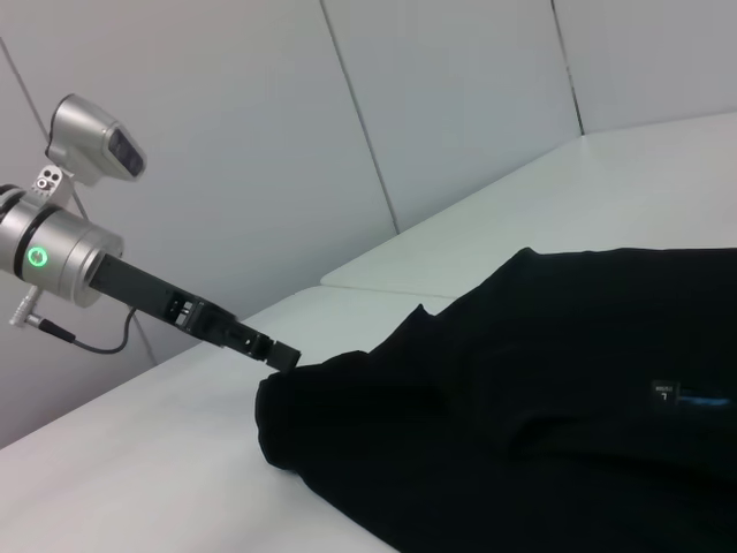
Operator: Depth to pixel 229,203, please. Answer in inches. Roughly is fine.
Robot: Pixel 229,203 sits about 37 inches away.
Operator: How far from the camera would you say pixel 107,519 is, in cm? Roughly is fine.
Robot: It's roughly 52 centimeters from the lens.
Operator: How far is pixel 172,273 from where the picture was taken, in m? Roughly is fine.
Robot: Roughly 0.91 meters from the viewpoint.
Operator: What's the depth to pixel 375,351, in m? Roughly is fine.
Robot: That's 0.60 meters.
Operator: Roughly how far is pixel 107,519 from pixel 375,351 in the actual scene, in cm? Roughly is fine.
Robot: Roughly 24 centimeters.
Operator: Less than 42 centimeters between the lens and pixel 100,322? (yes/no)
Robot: no
